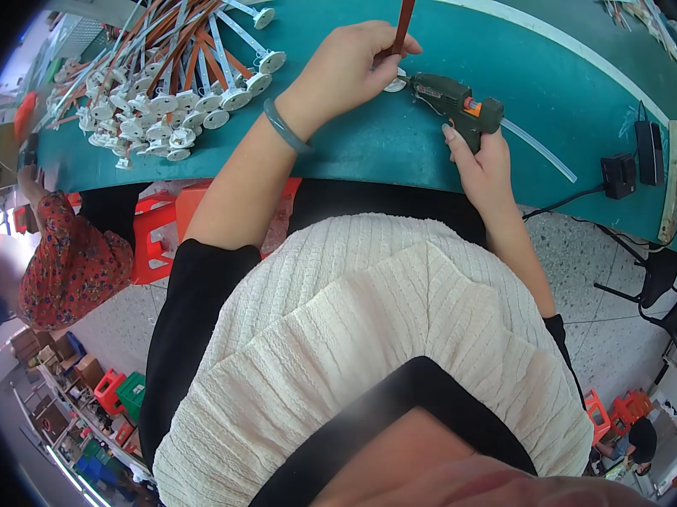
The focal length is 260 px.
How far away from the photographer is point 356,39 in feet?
0.509

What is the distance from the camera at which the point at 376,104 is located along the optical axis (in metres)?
0.293

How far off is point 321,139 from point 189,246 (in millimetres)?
209

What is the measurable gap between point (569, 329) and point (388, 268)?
1541mm

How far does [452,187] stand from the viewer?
1.038ft

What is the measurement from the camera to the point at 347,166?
1.063 feet

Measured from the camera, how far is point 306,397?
13.6 centimetres

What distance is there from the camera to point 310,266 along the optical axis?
0.623ft

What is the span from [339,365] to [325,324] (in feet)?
0.094

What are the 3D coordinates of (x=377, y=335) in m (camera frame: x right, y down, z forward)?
(0.024, 0.053, 0.160)

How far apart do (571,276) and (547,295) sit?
3.750ft

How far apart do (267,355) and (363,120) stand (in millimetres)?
290

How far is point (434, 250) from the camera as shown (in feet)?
0.680

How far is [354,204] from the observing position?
0.447 m

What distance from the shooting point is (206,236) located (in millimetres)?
245

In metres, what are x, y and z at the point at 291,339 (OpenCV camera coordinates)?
(-0.031, 0.055, 0.159)

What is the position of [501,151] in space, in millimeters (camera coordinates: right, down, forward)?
(170, -109, 219)

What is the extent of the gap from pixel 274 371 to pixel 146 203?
135.1 cm
